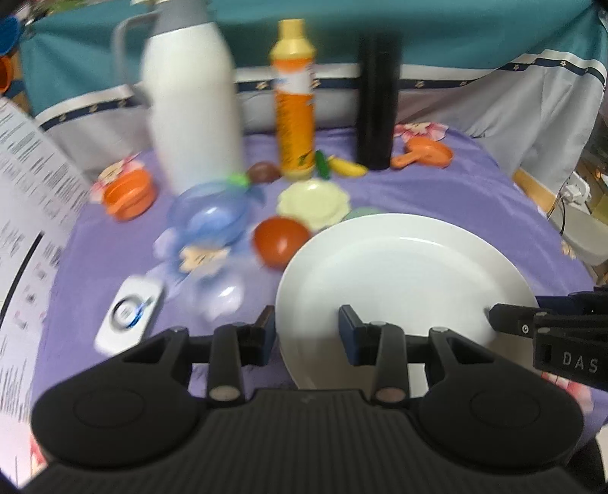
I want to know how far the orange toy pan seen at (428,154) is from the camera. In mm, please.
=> ~475 mm
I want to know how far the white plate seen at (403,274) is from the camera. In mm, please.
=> ~190 mm
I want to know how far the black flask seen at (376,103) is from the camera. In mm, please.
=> ~368 mm
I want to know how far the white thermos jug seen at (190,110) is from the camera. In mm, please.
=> ~314 mm
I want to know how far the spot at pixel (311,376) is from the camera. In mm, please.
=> ~143 mm
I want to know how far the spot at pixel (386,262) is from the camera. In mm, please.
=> ~195 mm
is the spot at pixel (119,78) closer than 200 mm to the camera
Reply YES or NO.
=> NO
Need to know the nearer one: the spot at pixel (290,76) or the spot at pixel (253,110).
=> the spot at pixel (290,76)
